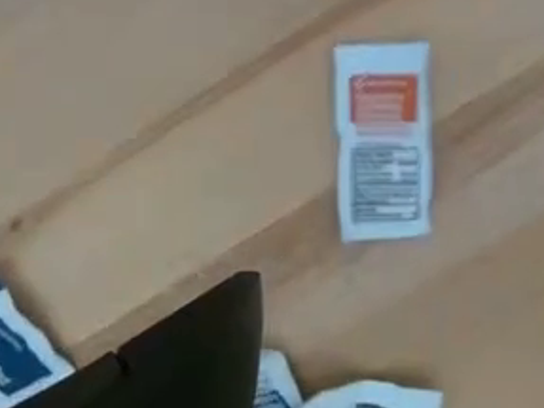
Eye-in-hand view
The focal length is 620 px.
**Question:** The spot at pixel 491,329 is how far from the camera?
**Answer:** ~21 centimeters

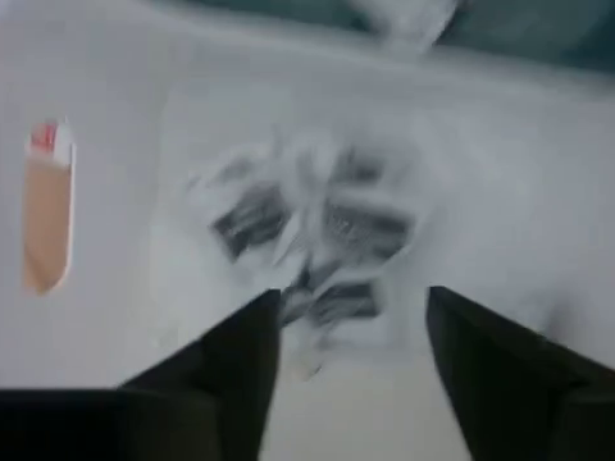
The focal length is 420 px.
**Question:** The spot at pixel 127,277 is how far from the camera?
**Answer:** ~20 centimeters

